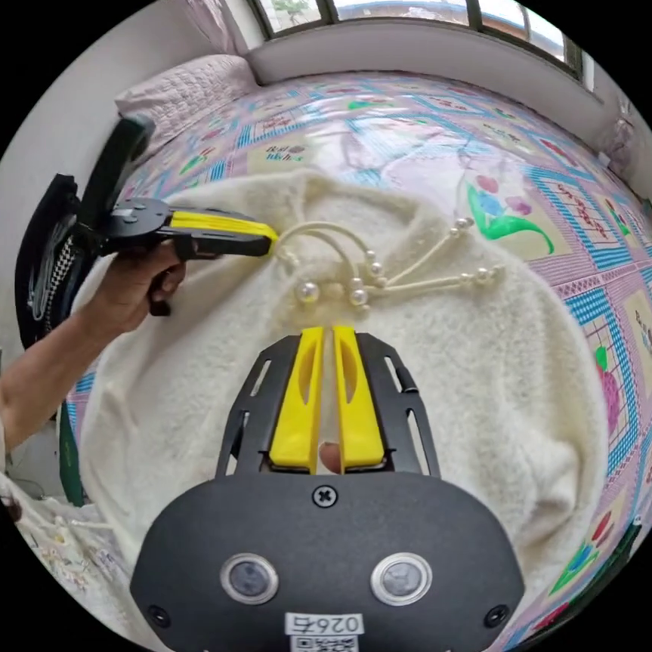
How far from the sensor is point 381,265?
0.170 metres

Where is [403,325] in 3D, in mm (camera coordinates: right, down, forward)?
(60, -1, 158)

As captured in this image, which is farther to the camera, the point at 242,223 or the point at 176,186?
the point at 176,186

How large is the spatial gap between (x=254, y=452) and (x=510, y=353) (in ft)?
0.586

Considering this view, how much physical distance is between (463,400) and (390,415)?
3.79 inches

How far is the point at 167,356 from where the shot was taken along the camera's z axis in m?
0.205

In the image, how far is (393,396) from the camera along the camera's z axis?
0.075m

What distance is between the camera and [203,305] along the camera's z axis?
0.214 metres

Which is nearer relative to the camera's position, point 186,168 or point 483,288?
point 483,288

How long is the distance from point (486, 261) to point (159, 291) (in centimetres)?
31.0

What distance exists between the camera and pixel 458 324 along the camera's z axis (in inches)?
5.83

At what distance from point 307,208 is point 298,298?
115mm

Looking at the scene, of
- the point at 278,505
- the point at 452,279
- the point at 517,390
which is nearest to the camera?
the point at 278,505

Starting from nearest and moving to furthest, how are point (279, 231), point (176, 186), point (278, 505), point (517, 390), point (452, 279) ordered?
point (278, 505) → point (517, 390) → point (452, 279) → point (279, 231) → point (176, 186)

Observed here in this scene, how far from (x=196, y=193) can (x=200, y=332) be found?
0.172 meters

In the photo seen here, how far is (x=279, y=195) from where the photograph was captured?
212mm

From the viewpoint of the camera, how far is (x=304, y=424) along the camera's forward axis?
68mm

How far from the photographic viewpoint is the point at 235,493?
42 mm

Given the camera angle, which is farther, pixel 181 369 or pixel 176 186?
pixel 176 186

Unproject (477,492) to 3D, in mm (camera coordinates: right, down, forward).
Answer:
(103, 112, 93)

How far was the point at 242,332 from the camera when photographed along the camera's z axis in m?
0.187

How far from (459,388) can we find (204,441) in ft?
0.728

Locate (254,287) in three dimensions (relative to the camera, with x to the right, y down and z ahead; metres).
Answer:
(-0.071, -0.038, 0.201)
